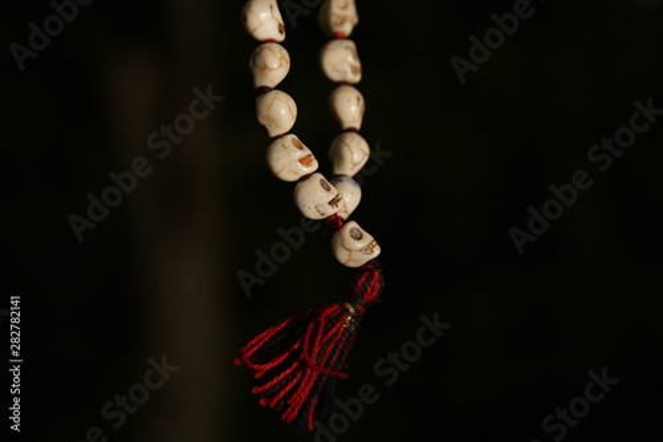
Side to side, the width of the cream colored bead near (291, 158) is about 1 cm.
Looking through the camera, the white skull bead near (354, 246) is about 20 cm away.
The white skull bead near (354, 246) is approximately 1 cm in width.
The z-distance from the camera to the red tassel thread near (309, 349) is 20 cm.
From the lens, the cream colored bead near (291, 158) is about 20 cm away.
